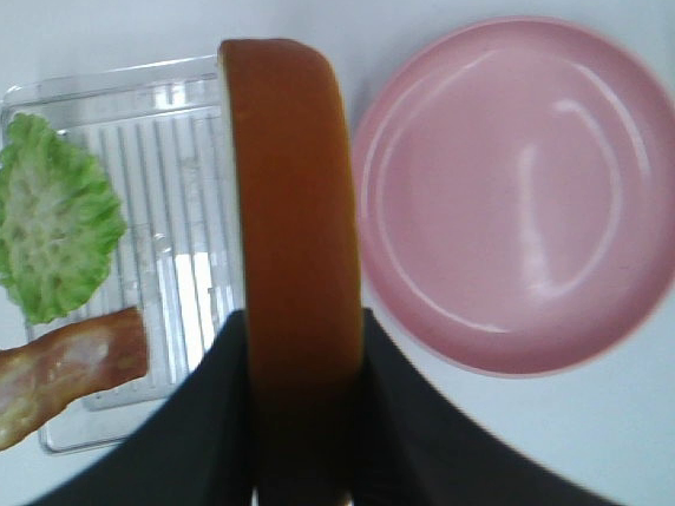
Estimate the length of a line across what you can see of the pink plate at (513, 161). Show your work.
True size ~ 20.6 cm
Edges: (514, 19), (514, 373)
Size in the image = 373 - 19 = 354 px
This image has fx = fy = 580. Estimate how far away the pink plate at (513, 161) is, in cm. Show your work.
Distance from the camera = focal length * true size / size in the image = 580 * 20.6 / 354 = 33.8 cm
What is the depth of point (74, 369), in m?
0.336
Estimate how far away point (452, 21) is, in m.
0.372
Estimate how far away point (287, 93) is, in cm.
8.9
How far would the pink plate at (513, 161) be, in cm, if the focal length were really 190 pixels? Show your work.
Distance from the camera = focal length * true size / size in the image = 190 * 20.6 / 354 = 11.1 cm
